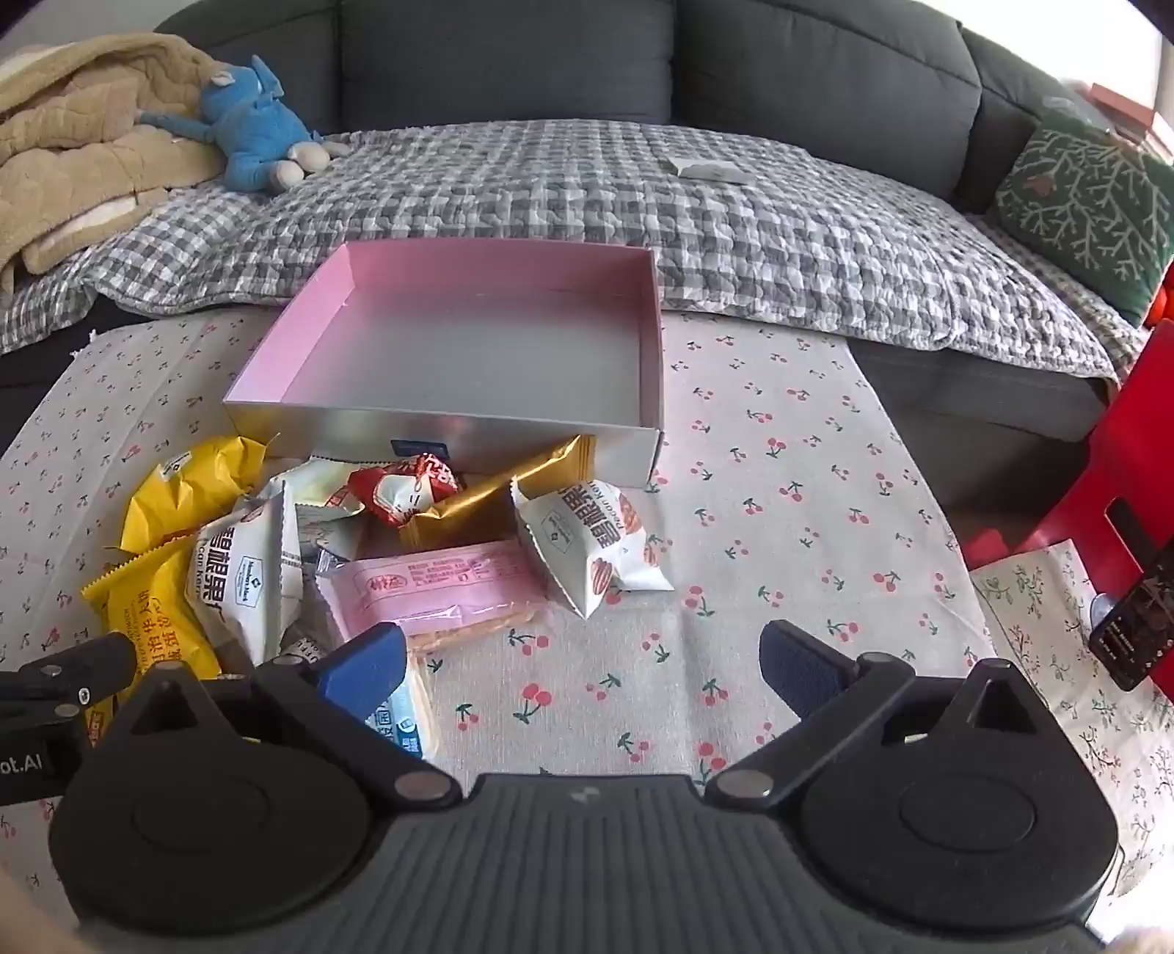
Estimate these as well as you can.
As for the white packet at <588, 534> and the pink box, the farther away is the pink box.
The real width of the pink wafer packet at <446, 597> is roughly 3.8 cm.
